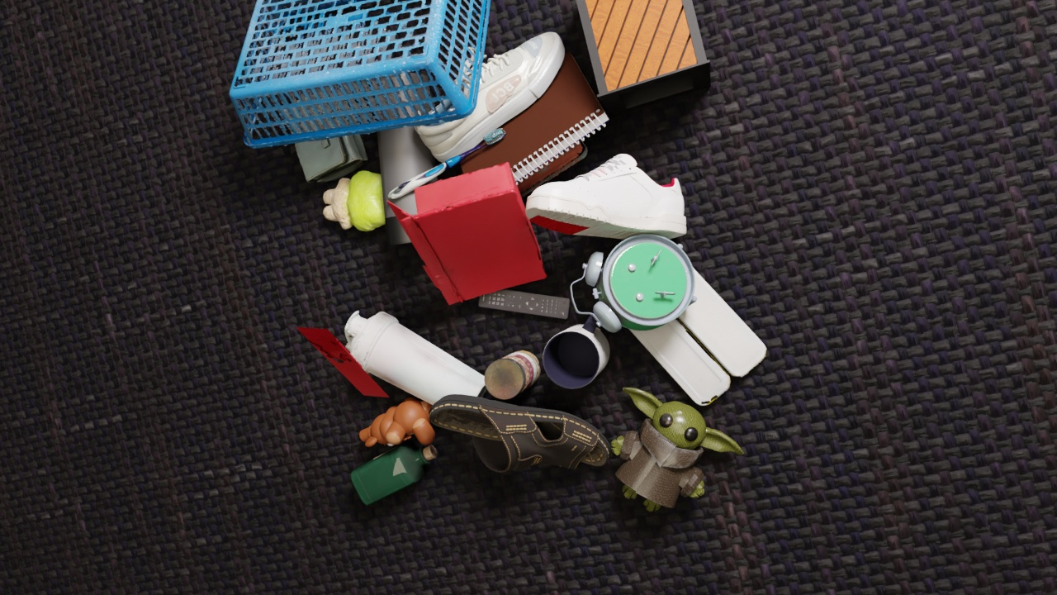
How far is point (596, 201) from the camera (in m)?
0.95
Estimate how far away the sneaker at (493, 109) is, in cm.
105.0
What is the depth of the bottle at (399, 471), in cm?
115.9
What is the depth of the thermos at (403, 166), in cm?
111.3
